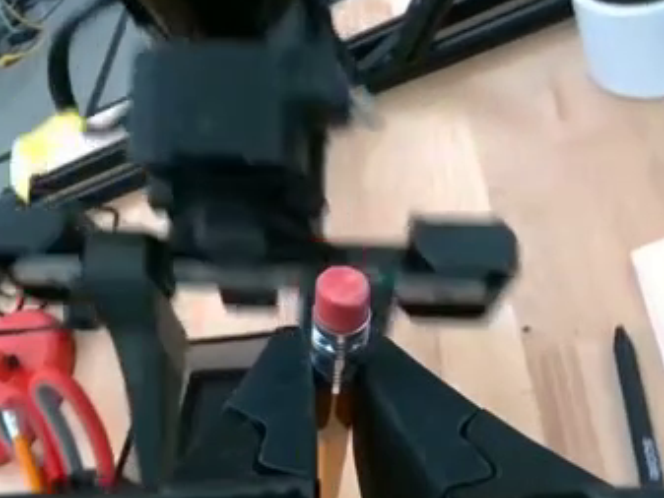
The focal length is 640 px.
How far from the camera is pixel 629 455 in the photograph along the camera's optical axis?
1.046 feet

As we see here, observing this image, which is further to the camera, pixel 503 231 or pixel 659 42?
pixel 659 42

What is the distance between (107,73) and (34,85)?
588mm

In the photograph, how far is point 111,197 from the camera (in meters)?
0.66

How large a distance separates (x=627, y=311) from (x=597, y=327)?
17mm

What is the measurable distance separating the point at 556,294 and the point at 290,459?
34.6 centimetres

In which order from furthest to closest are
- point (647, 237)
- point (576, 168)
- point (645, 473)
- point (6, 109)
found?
point (6, 109) → point (576, 168) → point (647, 237) → point (645, 473)

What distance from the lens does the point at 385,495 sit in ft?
0.26

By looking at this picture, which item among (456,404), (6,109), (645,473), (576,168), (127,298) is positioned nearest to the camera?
(456,404)

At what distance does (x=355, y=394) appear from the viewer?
9.1cm

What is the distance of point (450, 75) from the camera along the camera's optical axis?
1.757 ft

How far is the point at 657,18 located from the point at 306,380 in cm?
38.6

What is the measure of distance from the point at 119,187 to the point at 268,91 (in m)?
0.53

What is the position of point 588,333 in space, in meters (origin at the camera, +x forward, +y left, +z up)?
(0.362, -0.138, -0.046)

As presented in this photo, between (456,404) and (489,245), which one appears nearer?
(456,404)

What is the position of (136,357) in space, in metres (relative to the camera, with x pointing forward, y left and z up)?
(0.204, 0.064, -0.035)

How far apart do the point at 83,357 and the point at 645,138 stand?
0.46 meters

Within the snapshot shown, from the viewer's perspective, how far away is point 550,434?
0.34 metres

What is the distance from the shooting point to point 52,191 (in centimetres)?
70.5

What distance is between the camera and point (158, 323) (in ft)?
0.68

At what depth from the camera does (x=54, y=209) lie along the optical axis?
20.9cm

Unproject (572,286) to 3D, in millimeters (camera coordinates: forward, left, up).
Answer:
(381, -137, -21)

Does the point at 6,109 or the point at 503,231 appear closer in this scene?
the point at 503,231
